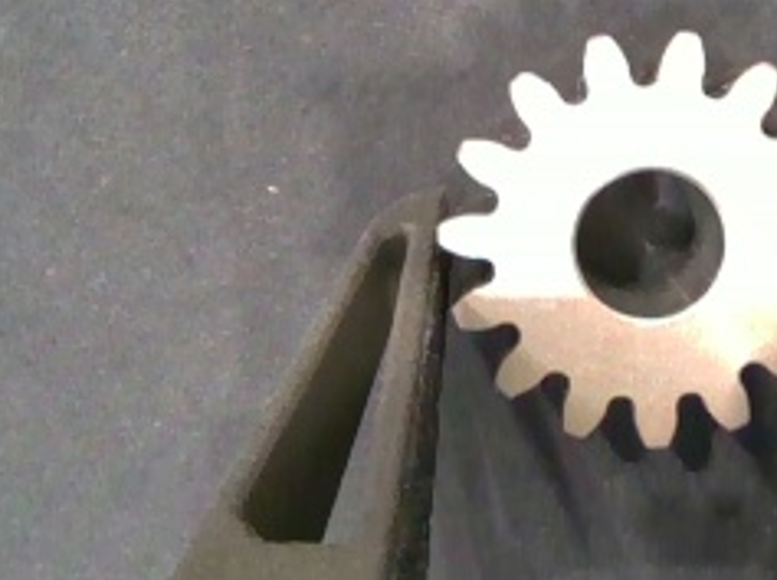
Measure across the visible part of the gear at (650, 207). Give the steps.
Actual size: about 3.8 cm
Edges: (627, 398), (672, 40)
Size in the image = sqrt((672 - 627)^2 + (398 - 40)^2) = 361 px
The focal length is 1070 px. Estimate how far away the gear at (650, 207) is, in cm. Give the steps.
Distance from the camera = focal length * actual size / size in the image = 1070 * 3.8 / 361 = 11.3 cm
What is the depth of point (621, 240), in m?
0.127
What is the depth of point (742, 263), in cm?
11.2
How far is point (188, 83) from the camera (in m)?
0.128
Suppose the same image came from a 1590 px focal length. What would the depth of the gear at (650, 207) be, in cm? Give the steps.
Distance from the camera = focal length * actual size / size in the image = 1590 * 3.8 / 361 = 16.7 cm
